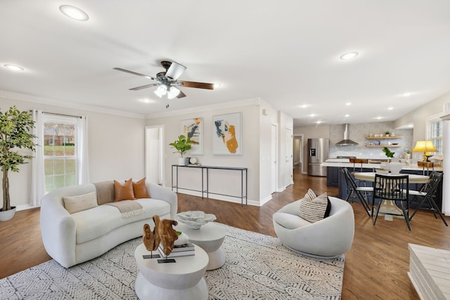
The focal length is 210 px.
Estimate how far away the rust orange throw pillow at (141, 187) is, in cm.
366.0
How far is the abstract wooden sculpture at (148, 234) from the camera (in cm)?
176.9
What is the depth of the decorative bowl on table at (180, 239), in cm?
192.1
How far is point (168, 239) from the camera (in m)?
1.759
